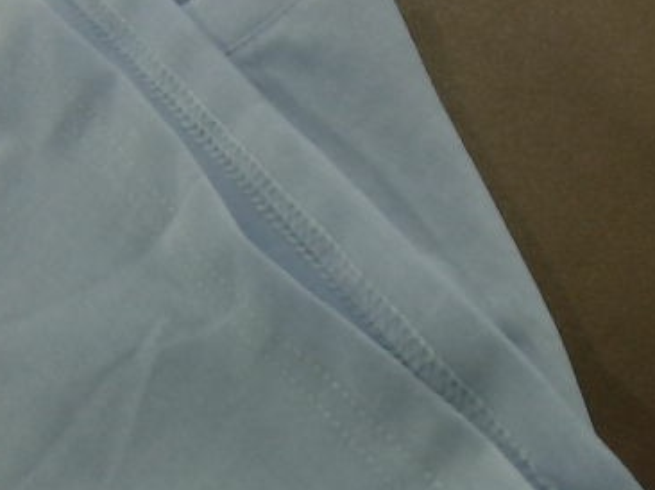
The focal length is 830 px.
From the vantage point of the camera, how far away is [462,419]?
6.48 inches

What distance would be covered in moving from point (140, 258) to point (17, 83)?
60 millimetres

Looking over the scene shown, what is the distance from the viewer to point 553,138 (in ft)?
0.585

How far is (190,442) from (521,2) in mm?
123

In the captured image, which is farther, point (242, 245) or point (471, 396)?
point (242, 245)

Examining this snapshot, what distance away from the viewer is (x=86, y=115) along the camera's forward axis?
0.209 meters

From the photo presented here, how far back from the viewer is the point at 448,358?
16.8cm

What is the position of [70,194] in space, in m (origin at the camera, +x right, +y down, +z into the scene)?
(-0.063, -0.012, 0.207)

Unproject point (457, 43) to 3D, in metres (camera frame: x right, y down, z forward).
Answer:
(0.030, -0.046, 0.190)

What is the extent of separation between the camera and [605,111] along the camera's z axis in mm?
176

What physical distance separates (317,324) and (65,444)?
0.220 ft

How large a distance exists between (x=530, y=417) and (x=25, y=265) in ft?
0.415

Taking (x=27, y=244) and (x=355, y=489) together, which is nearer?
(x=355, y=489)

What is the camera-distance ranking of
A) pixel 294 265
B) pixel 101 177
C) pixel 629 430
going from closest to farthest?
pixel 629 430 < pixel 294 265 < pixel 101 177

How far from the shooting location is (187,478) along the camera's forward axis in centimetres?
18.2

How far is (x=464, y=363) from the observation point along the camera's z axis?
16.6cm

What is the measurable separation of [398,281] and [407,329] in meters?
0.011

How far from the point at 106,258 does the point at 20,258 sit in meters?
0.024

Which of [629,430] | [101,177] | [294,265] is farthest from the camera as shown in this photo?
[101,177]

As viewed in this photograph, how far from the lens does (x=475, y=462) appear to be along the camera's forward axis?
0.533 ft

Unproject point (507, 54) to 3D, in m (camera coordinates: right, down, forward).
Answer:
(0.040, -0.042, 0.186)

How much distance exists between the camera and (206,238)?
19.1cm

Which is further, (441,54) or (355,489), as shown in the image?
(441,54)
